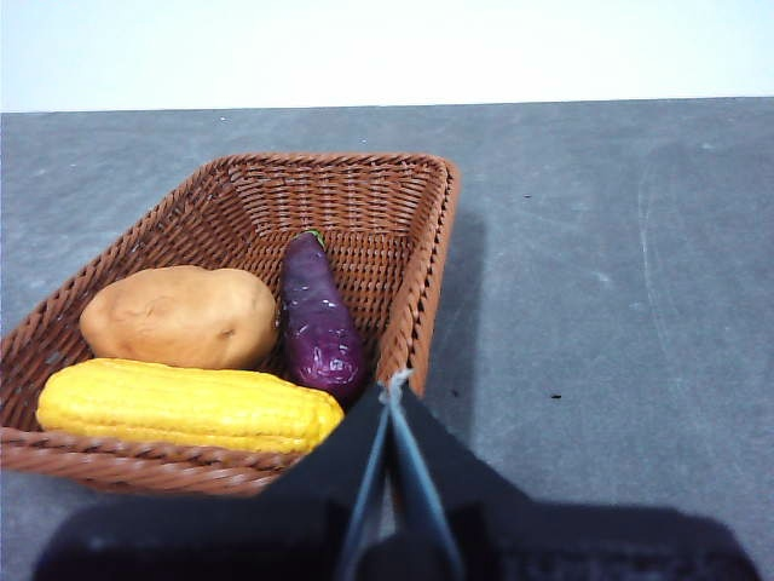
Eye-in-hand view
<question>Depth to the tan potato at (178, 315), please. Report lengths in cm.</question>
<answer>24.9 cm</answer>
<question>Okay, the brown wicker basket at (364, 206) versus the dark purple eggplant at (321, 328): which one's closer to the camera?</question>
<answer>the dark purple eggplant</answer>
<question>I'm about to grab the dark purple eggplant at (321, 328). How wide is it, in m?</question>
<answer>0.035 m</answer>
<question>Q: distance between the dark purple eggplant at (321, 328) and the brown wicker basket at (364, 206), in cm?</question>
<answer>17.4 cm</answer>
